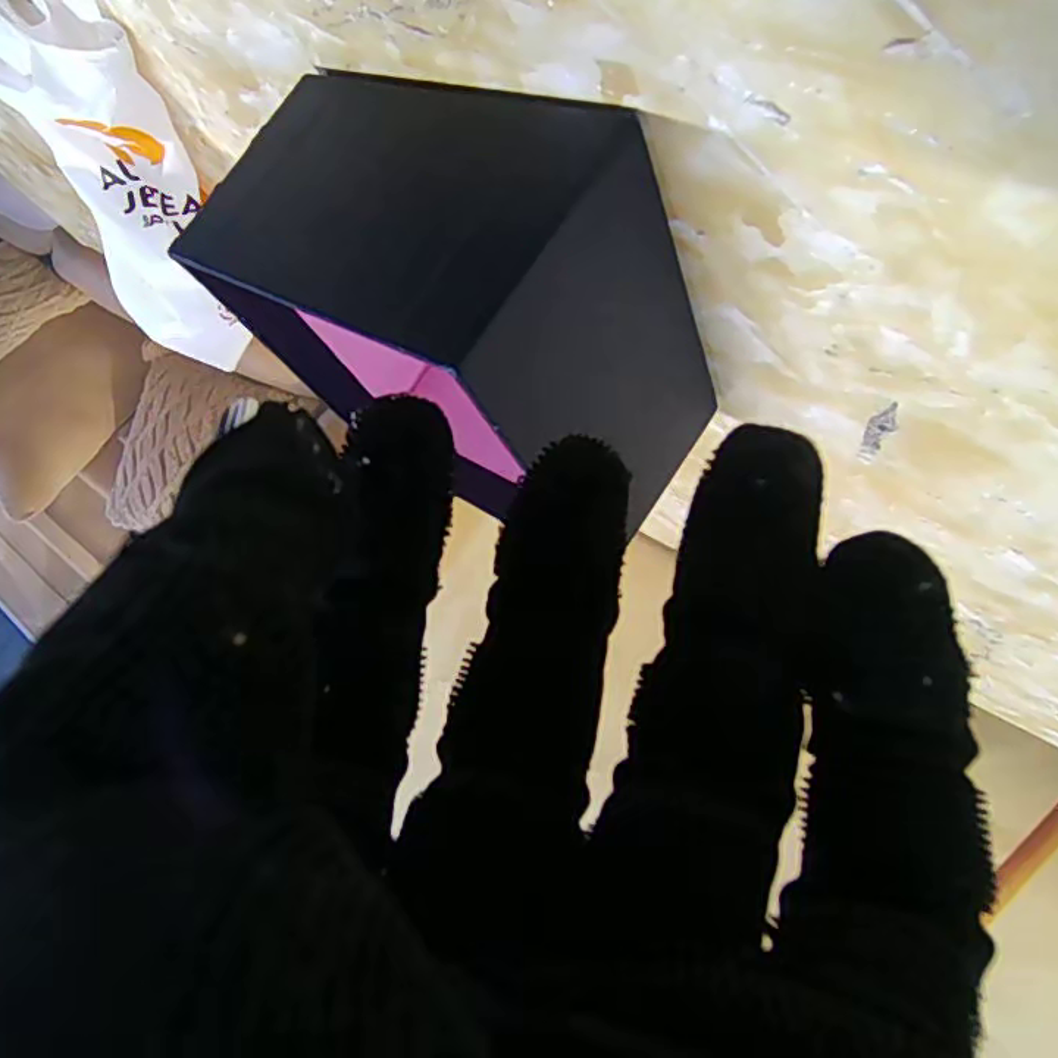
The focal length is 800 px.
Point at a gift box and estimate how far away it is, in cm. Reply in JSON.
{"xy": [444, 250], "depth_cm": 19.5}
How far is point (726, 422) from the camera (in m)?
0.293
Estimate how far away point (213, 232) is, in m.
0.242
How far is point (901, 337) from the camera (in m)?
0.196
